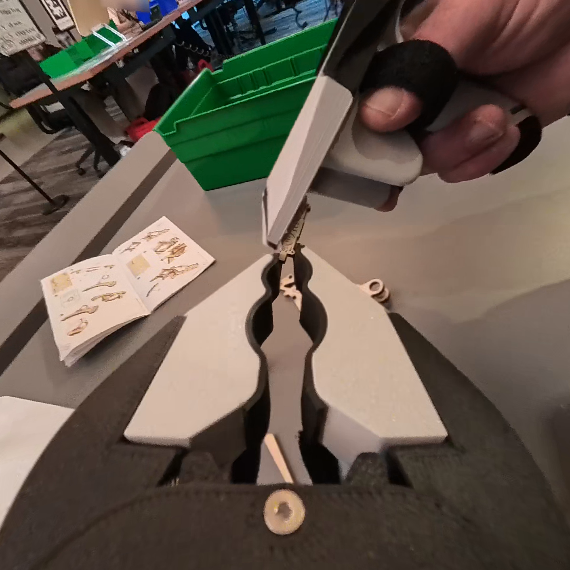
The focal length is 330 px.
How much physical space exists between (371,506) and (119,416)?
51 mm

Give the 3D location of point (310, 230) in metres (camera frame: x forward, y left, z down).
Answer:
(0.338, -0.026, -0.057)

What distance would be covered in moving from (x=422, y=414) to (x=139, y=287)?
360 mm

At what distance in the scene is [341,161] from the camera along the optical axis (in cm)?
13.4

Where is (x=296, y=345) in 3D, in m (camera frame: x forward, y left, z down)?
(0.253, -0.009, 0.047)

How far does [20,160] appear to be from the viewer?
4412 mm

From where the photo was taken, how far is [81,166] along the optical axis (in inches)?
128.12

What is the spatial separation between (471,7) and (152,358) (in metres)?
0.168

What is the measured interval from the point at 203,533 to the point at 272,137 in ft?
1.335

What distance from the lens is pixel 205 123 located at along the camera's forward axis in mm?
385

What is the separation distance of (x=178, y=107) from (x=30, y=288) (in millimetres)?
329

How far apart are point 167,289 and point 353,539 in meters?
0.335

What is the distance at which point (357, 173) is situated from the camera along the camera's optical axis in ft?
0.451

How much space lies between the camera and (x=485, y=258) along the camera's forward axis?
0.810 feet

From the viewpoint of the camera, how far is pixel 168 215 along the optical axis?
46.9 centimetres

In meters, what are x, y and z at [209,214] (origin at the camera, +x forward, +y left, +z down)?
(0.429, 0.100, -0.094)

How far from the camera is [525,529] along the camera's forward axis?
50mm

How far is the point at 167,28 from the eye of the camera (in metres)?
2.458
